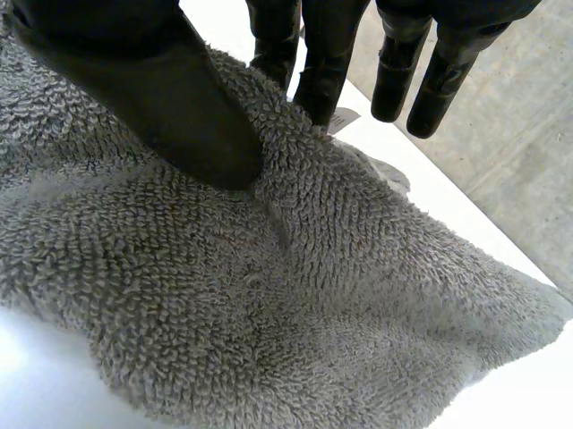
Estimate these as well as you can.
Operator: Which is at a greater distance from the camera, pixel <447, 219> or pixel <482, 193>?
Robot: Pixel <482, 193>.
Operator: If I drew a straight line from pixel <498, 172> to pixel <482, 193>, how long would it be (centimetres)?
Robot: ~4.0 cm.
Operator: distance pixel <447, 219> and pixel <500, 248>
Use centimetres.
Robot: ~11.3 cm.
Operator: What's the distance to pixel <500, 248> from the camera position (centimetres)?
Robot: ~48.2 cm.
Operator: Estimate the distance from the camera to pixel <498, 172>. Use centimetres.
Robot: ~56.3 cm.
